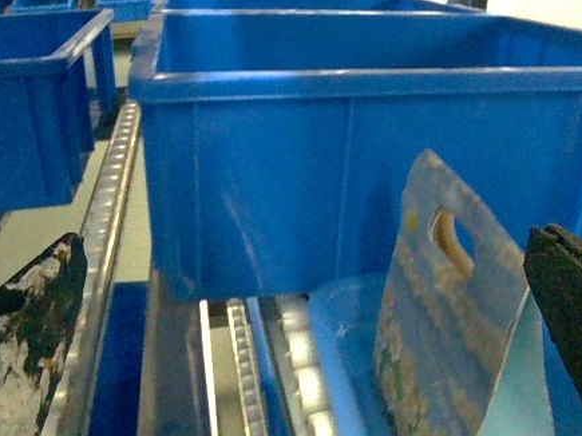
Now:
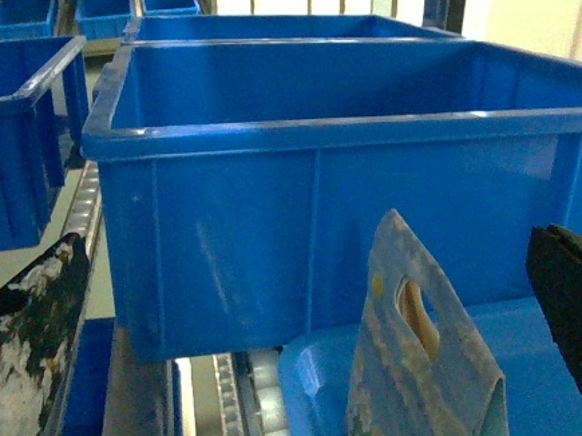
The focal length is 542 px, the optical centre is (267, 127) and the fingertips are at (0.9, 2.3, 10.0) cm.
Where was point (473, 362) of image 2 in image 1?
[509, 269]
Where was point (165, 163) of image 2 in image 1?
[205, 107]
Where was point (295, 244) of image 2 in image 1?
[326, 190]
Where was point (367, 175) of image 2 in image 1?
[398, 125]
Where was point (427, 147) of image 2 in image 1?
[458, 100]
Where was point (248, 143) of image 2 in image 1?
[285, 89]
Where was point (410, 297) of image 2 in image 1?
[442, 228]
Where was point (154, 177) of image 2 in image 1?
[195, 119]
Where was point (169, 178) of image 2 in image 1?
[209, 121]
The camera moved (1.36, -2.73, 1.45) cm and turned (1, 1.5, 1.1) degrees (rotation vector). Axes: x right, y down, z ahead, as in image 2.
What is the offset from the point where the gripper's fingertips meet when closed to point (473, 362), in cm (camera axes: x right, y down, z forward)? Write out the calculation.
Same point in image 1: (509, 269)
Lens distortion: small
With the camera's turn undone = (509, 269) rotated by (-1, -1.5, -1.1) degrees = (496, 273)
Parallax in y = 273 - 362 = -89 px
Pixels from centre = 273 - 127 = 146 px
Depth = (focal length * move down - pixels from centre * move ahead) / parallax = (542 * (-2.73) - 146 * 1.45) / (-89) = (-1479.66 - 211.7) / (-89) = -1691.36 / (-89) = 19.0 cm
Right of the camera = (x - centre x) * depth / focal length = (473 - 267) * 19.0 / 542 = 7.2 cm
Down from the camera = (y - centre y) * depth / focal length = (362 - 127) * 19.0 / 542 = 8.2 cm
Offset = (right, down, depth) - fingertips = (7.2, 8.2, 19.0) - (0.9, 2.3, 10.0) = (6.3, 5.9, 9.0) cm
Is that point where the fingertips would close? no
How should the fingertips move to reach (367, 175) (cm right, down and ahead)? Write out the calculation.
Same point in image 1: (398, 125)
Lens distortion: small
With the camera's turn undone = (398, 125) rotated by (-1, -1.5, -1.1) degrees = (383, 132)
Parallax in y = 132 - 175 = -43 px
Pixels from centre = 132 - 127 = 5 px
Depth = (focal length * move down - pixels from centre * move ahead) / parallax = (542 * (-2.73) - 5 * 1.45) / (-43) = (-1479.66 - 7.25) / (-43) = -1486.91 / (-43) = 34.6 cm
Right of the camera = (x - centre x) * depth / focal length = (367 - 267) * 34.6 / 542 = 6.4 cm
Down from the camera = (y - centre y) * depth / focal length = (175 - 127) * 34.6 / 542 = 3.1 cm
Offset = (right, down, depth) - fingertips = (6.4, 3.1, 34.6) - (0.9, 2.3, 10.0) = (5.5, 0.8, 24.6) cm
Is that point where the fingertips would close? no
